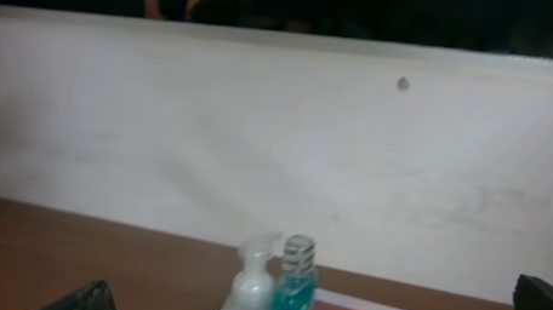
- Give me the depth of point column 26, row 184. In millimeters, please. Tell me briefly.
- Along the camera's viewing axis, point column 26, row 184 is 853 millimeters out.
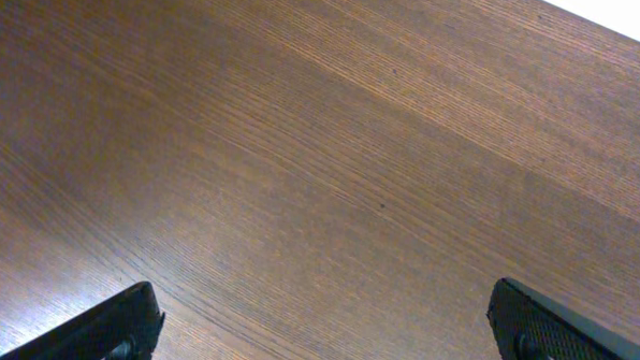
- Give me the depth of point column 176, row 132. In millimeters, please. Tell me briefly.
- Along the camera's viewing axis, point column 176, row 132 is 358 millimeters out.
